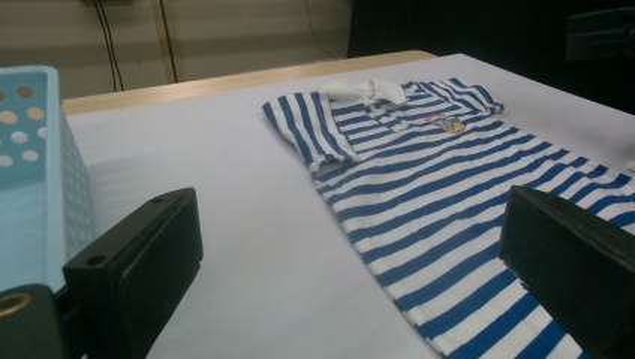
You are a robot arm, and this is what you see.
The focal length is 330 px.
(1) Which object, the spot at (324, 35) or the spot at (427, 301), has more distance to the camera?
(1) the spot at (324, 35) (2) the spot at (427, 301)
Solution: 1
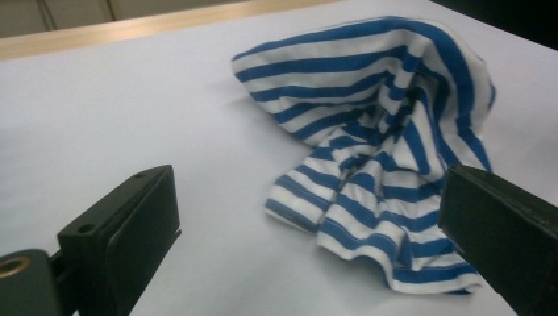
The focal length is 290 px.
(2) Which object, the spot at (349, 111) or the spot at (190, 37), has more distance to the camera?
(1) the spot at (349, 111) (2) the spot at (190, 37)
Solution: 2
